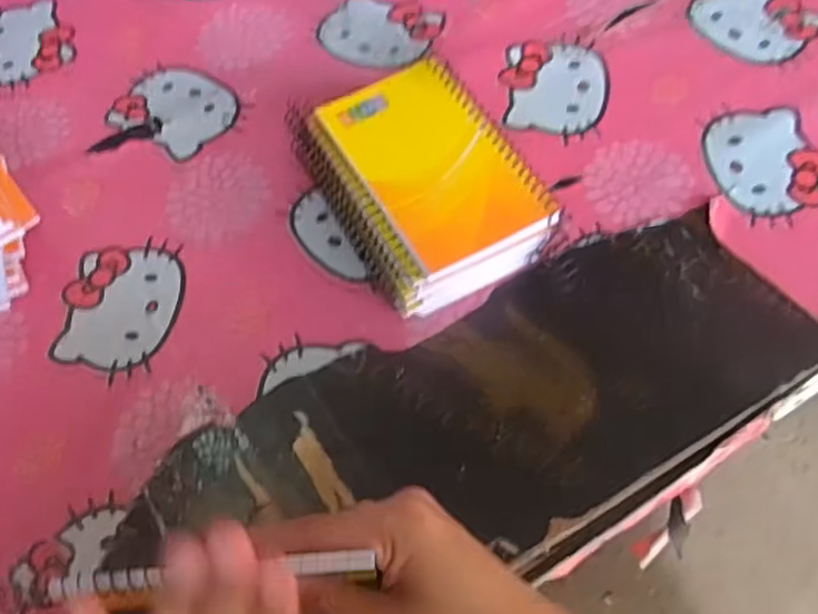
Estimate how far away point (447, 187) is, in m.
0.415
